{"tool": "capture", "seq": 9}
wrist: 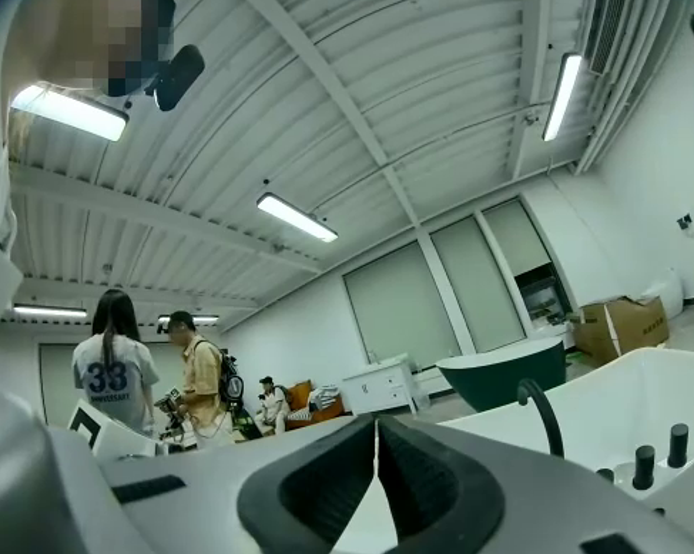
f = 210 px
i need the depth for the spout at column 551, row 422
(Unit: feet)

0.7

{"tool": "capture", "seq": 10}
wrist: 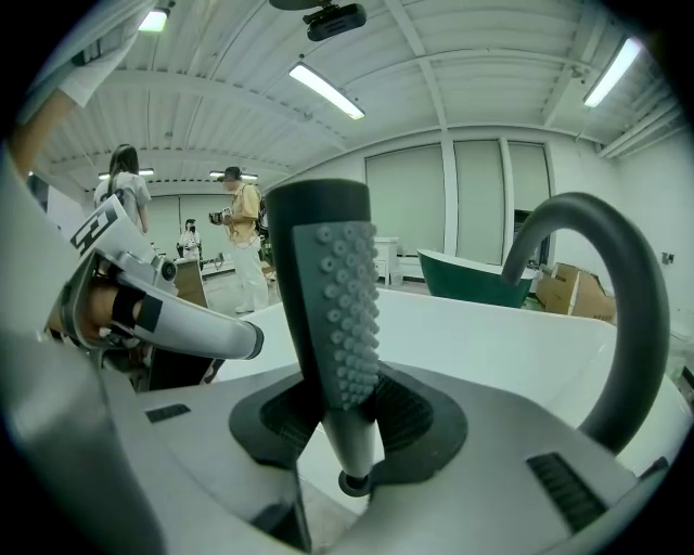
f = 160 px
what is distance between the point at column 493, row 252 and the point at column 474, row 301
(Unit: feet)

5.3

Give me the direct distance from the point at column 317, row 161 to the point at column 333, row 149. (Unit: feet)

1.8

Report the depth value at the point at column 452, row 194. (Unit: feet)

7.6

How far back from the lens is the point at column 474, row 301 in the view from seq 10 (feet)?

4.4

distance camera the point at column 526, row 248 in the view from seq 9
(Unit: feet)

8.9

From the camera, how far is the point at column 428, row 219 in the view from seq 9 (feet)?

10.8

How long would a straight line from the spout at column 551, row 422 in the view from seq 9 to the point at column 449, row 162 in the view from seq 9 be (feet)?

9.9

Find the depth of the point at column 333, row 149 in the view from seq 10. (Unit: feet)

10.2

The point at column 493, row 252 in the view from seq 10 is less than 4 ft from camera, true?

No.

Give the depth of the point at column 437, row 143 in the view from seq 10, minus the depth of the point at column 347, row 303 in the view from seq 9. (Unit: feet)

-5.6

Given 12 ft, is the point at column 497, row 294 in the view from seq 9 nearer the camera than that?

Yes.

